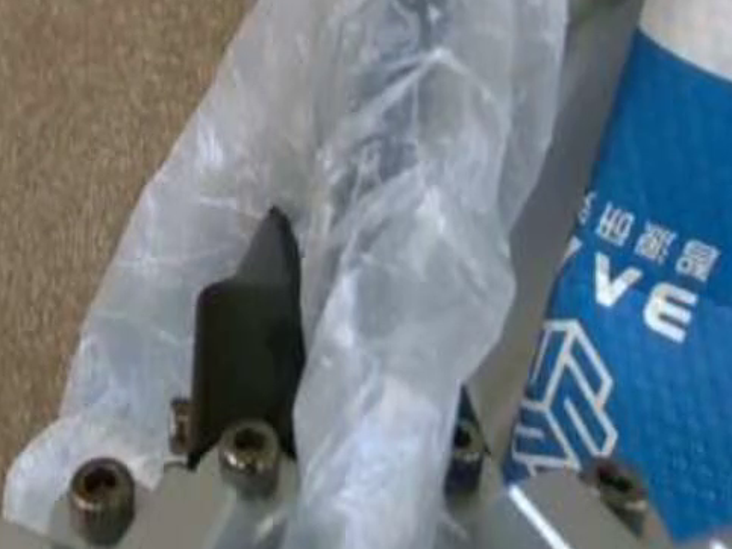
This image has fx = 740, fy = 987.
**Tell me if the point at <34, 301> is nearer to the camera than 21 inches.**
Yes.

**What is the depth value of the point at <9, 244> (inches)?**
Approx. 13.0 inches.

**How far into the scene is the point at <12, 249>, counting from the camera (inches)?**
Approx. 13.0 inches.

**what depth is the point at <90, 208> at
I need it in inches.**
Approx. 13.7 inches.

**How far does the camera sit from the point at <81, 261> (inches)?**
Approx. 13.4 inches.

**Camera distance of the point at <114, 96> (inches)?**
Approx. 14.4 inches.

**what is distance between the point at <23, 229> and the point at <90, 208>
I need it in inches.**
Approx. 1.3 inches.

